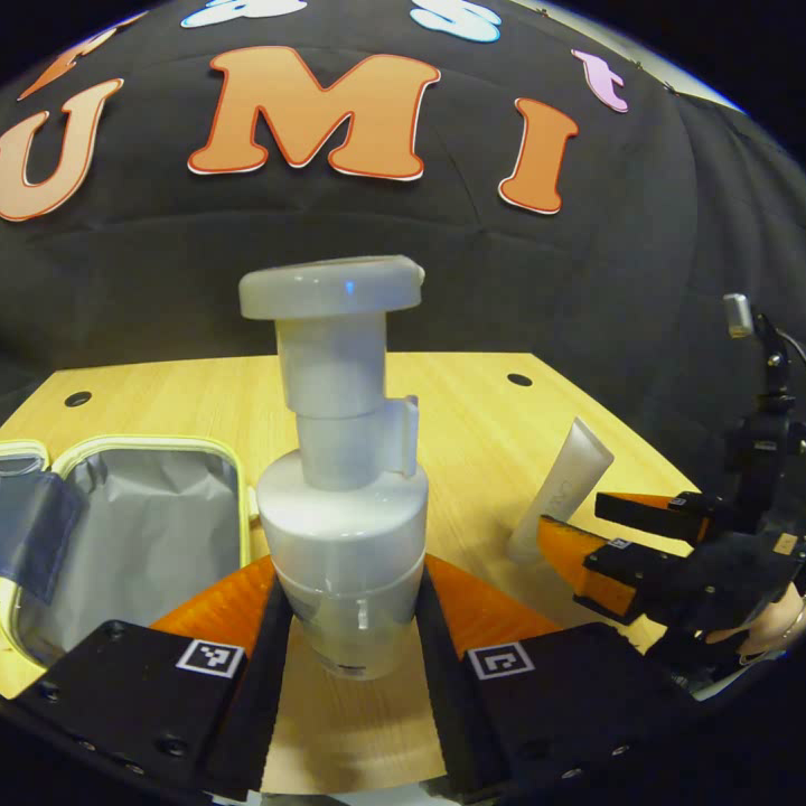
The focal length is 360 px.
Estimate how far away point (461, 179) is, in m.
0.493
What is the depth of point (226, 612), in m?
0.089
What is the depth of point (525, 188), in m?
0.511
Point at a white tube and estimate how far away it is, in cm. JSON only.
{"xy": [583, 460], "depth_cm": 23.8}
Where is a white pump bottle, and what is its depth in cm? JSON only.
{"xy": [344, 488], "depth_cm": 9.0}
